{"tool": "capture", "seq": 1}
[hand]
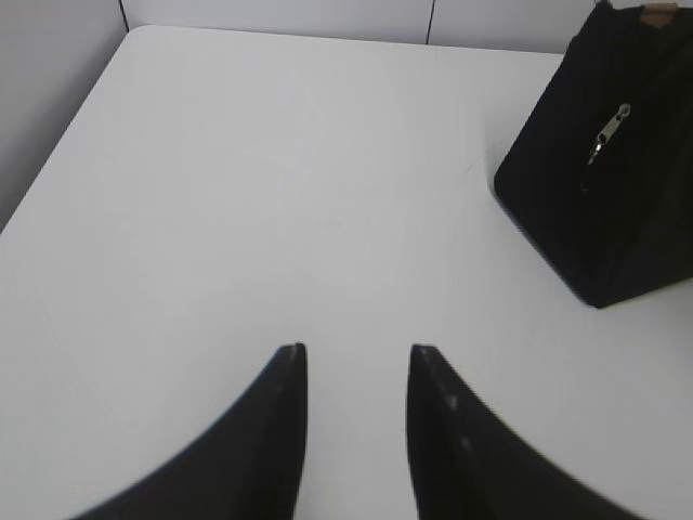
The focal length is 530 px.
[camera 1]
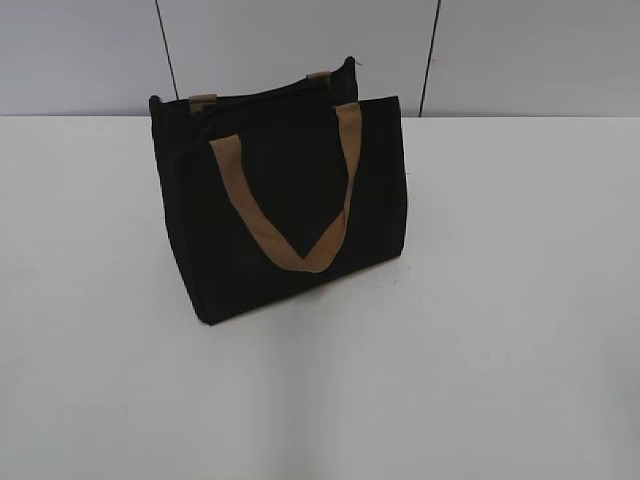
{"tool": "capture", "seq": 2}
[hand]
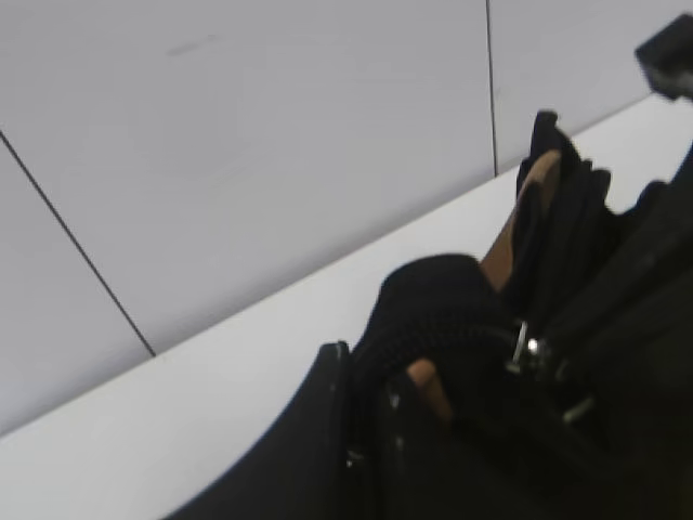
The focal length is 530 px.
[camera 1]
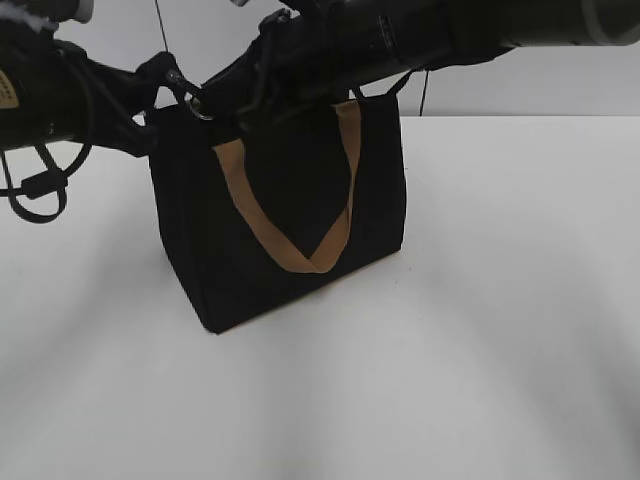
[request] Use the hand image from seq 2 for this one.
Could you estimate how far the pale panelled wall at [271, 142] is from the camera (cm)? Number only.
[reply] 44.6
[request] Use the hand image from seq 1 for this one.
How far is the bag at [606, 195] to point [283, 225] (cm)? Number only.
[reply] 24.4
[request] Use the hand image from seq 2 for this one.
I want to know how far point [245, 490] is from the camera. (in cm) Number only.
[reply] 6.7
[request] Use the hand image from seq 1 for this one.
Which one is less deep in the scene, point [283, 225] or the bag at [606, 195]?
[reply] bag at [606, 195]
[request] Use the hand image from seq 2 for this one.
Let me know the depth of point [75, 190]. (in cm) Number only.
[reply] 38.7
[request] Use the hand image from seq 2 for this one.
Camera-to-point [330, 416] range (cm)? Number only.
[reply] 8.6
